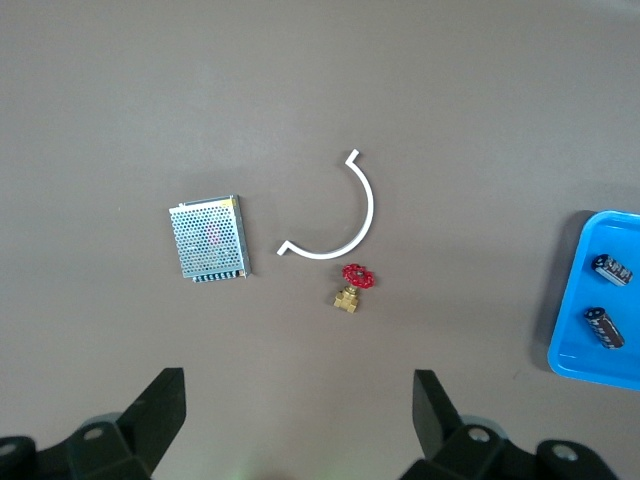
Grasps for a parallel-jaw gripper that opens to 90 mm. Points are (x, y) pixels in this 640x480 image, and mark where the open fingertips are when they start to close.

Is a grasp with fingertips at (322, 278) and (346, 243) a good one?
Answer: No

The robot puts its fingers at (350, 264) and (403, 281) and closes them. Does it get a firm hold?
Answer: No

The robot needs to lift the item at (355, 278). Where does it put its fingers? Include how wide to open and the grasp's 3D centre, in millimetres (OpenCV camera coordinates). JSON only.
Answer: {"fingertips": [[349, 286], [365, 262]], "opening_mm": 46, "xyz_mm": [54, 47, 611]}

